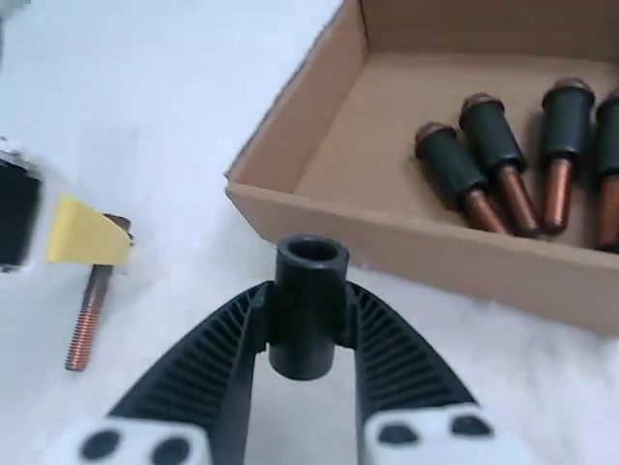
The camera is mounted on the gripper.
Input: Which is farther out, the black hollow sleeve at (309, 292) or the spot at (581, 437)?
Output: Farther: the spot at (581, 437)
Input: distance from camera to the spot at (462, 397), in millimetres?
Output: I'd estimate 83 mm.
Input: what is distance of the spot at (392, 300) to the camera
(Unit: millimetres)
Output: About 182 mm.
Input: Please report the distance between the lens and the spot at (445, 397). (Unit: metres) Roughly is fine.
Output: The camera is 0.08 m from the spot at (445, 397).
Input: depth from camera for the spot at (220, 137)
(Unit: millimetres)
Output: 284 mm from the camera.
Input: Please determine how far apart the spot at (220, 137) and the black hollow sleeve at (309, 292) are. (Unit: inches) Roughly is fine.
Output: Approximately 8 in.
